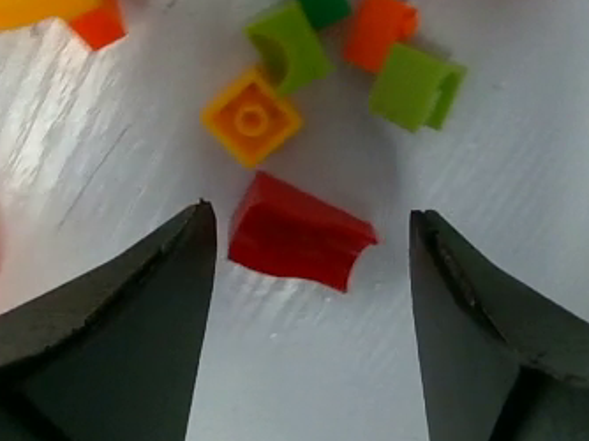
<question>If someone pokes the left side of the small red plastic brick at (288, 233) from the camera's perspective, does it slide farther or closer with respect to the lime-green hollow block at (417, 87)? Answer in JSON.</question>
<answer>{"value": "closer"}</answer>
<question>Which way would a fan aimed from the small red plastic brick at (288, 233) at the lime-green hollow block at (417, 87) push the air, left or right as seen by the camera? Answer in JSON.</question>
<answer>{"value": "right"}</answer>
